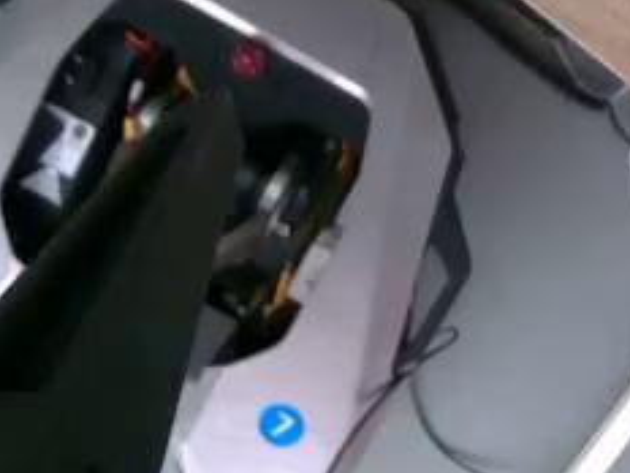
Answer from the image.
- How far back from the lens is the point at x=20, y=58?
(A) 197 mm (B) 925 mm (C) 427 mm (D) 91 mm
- (B)
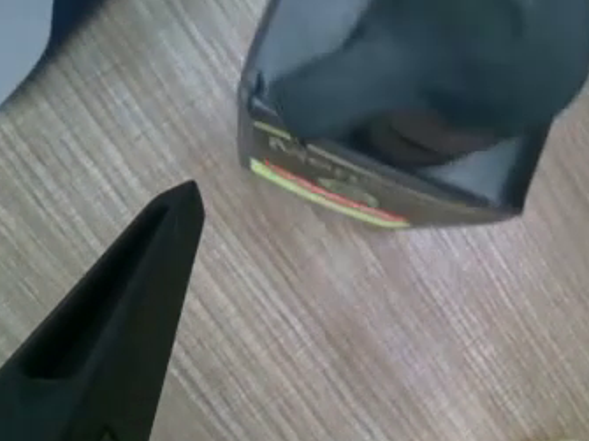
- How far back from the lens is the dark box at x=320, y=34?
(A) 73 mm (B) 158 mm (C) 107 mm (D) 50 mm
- (C)
